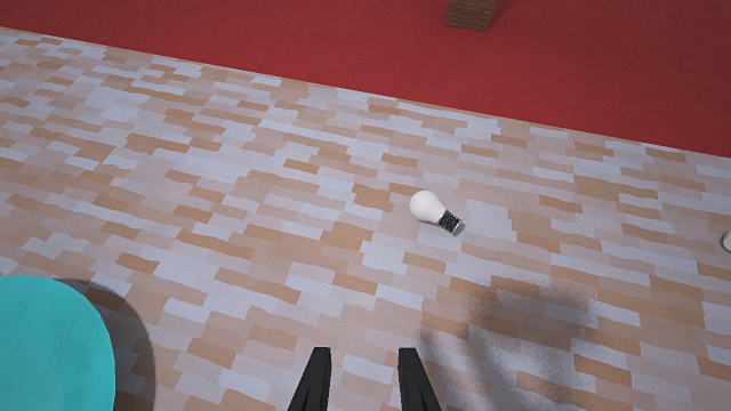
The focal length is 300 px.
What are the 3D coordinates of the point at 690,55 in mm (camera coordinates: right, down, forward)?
(1551, -717, 1428)

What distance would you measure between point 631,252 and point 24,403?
41.8cm

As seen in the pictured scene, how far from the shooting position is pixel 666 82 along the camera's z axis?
4.390 ft

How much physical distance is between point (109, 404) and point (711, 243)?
417mm

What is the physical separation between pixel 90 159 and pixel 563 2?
7.331ft

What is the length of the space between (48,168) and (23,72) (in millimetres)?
172

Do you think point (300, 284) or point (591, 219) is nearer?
point (300, 284)

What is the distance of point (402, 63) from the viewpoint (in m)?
1.440

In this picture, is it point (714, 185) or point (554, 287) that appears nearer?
point (554, 287)

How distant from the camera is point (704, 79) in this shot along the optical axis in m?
1.344

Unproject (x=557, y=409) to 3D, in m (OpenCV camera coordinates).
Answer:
(0.115, 0.122, 0.178)

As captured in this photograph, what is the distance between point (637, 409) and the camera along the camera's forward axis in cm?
17.8

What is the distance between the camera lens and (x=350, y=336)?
7.89 inches

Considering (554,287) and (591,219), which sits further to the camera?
(591,219)

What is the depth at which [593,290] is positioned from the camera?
0.212 meters

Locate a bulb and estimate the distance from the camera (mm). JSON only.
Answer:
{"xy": [433, 210], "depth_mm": 223}

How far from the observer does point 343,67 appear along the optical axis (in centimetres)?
143.2

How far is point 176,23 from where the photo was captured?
5.402ft
